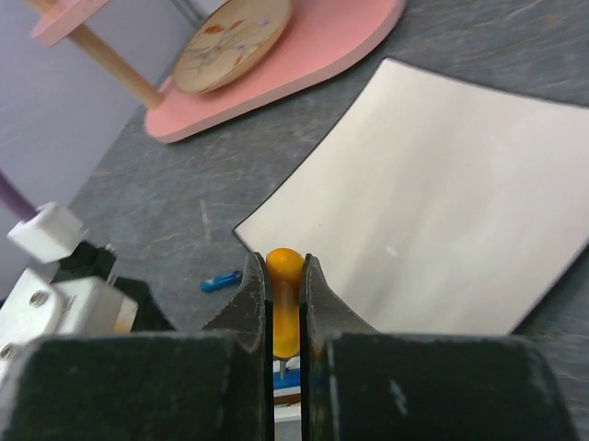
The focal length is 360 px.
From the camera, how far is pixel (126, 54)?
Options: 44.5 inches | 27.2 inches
27.2 inches

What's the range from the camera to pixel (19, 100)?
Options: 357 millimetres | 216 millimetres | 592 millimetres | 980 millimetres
592 millimetres

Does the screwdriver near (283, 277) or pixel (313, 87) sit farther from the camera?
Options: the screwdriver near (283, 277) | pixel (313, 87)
pixel (313, 87)

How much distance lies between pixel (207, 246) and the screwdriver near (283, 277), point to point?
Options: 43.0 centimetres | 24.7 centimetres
24.7 centimetres

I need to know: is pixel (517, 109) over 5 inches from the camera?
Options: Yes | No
Yes

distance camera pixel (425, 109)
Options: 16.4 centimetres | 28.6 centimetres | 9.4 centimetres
28.6 centimetres

